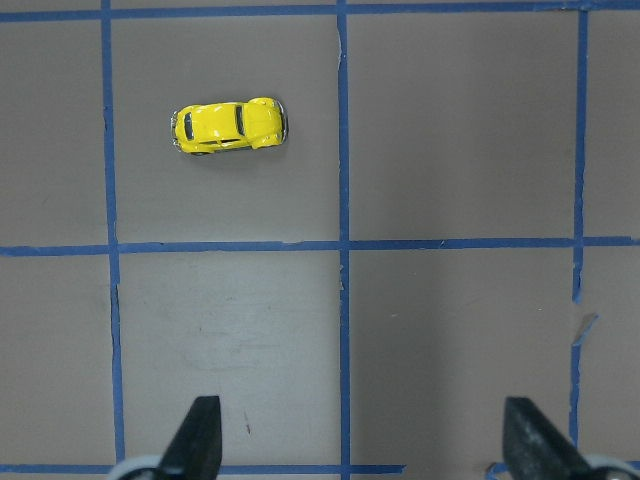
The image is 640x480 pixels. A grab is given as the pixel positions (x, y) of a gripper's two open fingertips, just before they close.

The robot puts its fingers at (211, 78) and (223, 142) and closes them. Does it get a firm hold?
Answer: No

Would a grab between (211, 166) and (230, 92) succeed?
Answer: Yes

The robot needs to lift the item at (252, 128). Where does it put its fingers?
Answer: [[222, 96], [232, 160]]

